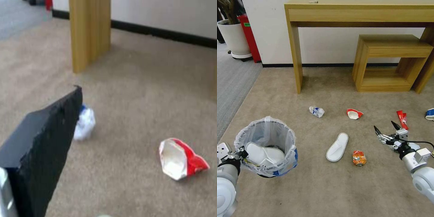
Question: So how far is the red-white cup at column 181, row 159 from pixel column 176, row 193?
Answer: Roughly 7.4 cm in a straight line.

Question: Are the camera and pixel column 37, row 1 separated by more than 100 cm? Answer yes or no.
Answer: yes

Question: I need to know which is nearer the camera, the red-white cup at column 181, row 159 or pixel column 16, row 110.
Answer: The red-white cup at column 181, row 159, it seems.

